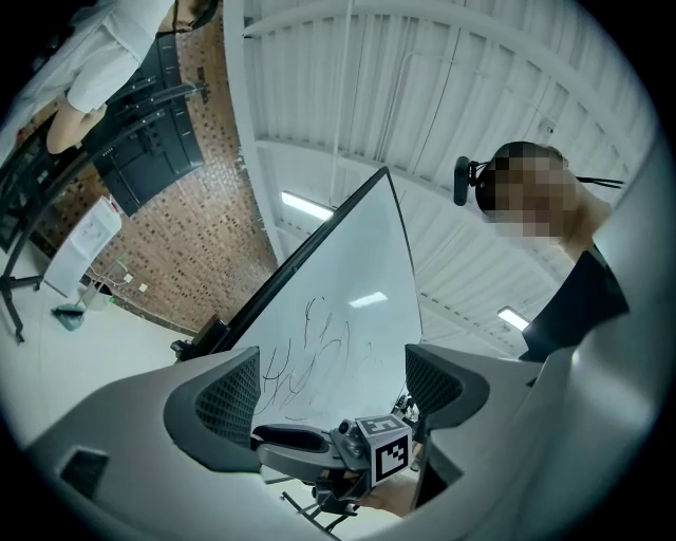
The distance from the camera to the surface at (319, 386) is 11.0 inches.
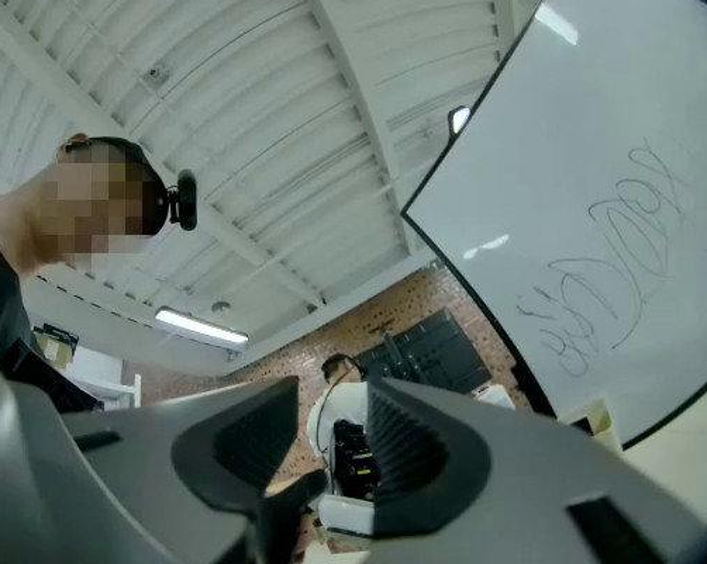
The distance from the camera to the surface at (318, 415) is 35.3 inches.
